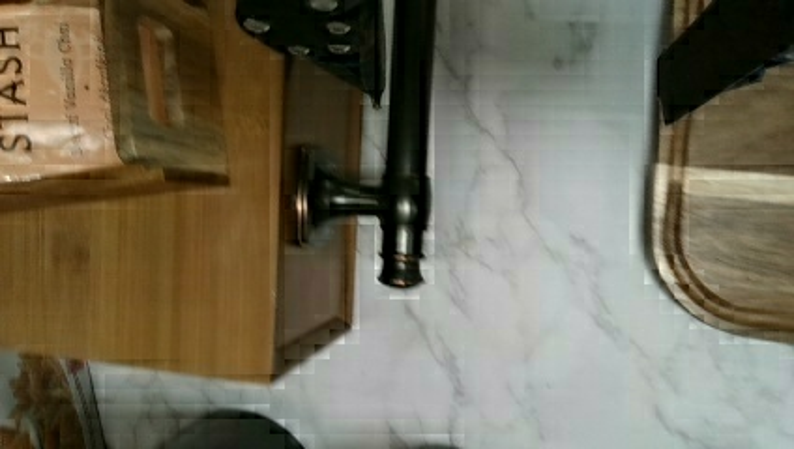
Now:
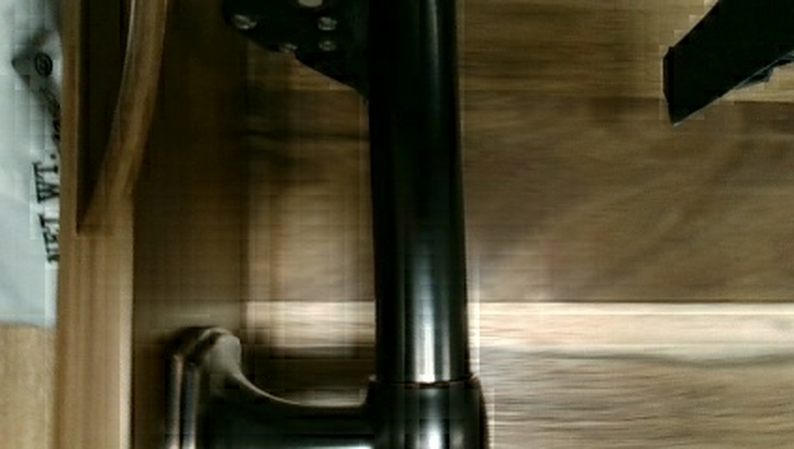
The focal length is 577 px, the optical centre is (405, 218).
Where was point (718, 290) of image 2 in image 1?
out of view
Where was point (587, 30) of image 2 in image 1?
out of view
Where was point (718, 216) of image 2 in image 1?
out of view
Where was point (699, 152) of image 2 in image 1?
out of view
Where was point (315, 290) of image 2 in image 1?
[711, 160]
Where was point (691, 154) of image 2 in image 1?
out of view
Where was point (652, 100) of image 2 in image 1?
out of view
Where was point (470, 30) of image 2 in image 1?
out of view
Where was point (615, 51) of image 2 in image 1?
out of view
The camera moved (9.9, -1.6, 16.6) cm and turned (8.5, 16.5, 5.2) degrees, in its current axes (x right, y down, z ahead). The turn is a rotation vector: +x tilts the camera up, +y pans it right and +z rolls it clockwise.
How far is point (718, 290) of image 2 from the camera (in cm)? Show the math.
Match in image 1: out of view, so can't triangulate
Depth ≈ 20.2 cm
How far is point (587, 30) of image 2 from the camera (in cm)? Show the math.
Match in image 1: out of view, so can't triangulate
Depth ≈ 20.9 cm
